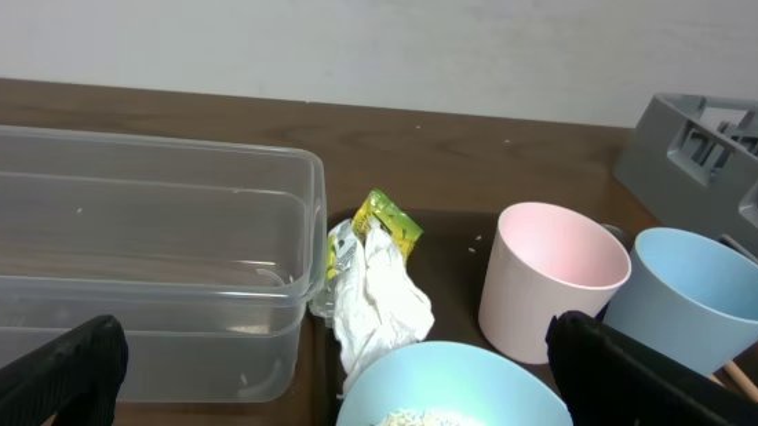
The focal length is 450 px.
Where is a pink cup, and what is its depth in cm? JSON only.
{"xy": [550, 280], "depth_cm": 23.7}
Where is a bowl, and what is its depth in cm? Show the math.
Pixel: (455, 385)
Edges: (354, 383), (542, 383)
Size in pixels = 542 - 354 = 188 px
True size ≈ 9.5 cm
Depth = focal length · true size / size in pixels = 450 · 9.5 / 188 = 22.7 cm
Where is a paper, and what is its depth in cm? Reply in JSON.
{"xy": [376, 309], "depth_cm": 27.3}
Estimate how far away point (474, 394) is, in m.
0.23
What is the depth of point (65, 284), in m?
0.19
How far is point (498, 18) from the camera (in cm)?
57.0
